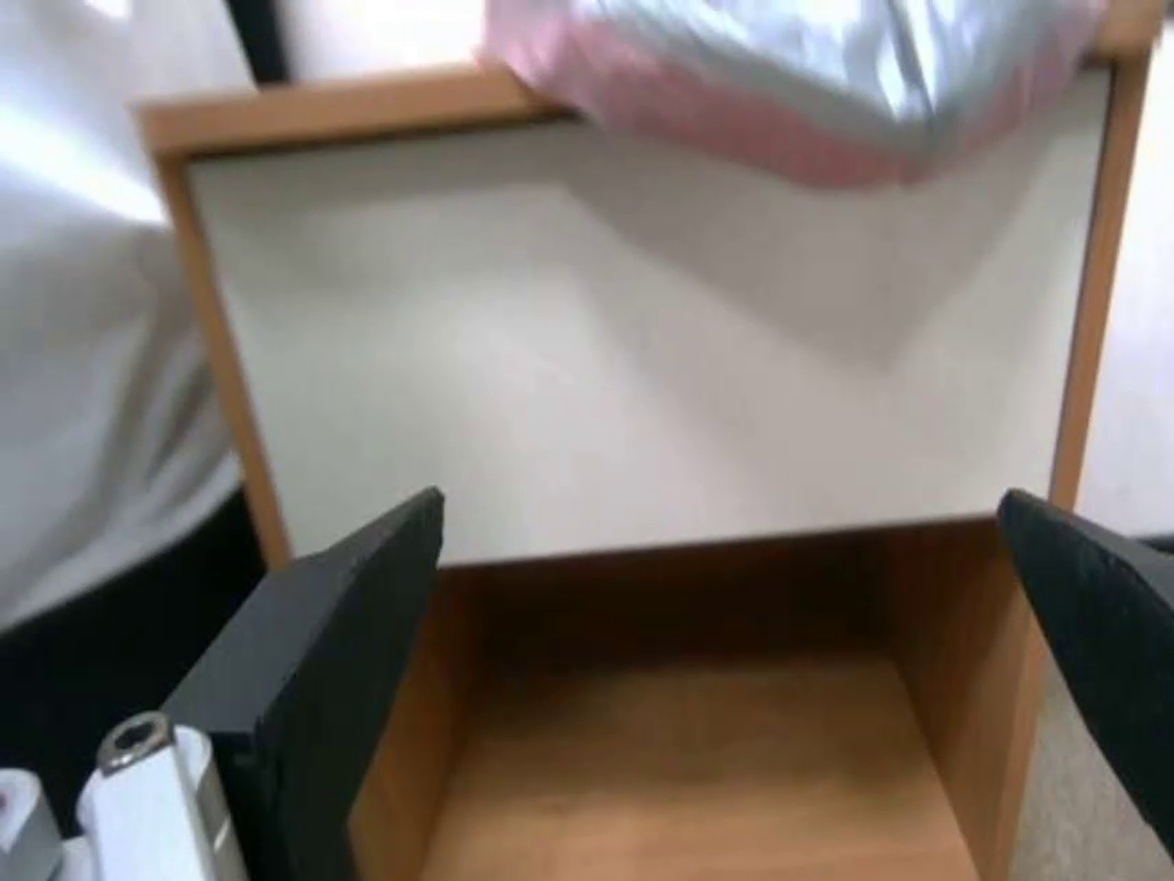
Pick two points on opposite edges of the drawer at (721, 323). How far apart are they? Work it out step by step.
Real span ≈ 35.2 cm
Edge pixels: (242, 368), (1078, 291)
Span in pixels = sqrt((1078 - 242)^2 + (368 - 291)^2) = 840 px
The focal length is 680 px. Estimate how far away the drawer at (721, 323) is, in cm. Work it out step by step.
Distance from the camera = focal length * real span / span in pixels = 680 * 35.2 / 840 = 28.5 cm
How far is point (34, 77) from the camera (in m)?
0.293
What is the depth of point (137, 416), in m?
0.314
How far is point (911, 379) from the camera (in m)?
0.291
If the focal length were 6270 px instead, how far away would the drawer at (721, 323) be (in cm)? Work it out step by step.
Distance from the camera = focal length * real span / span in pixels = 6270 * 35.2 / 840 = 262.7 cm
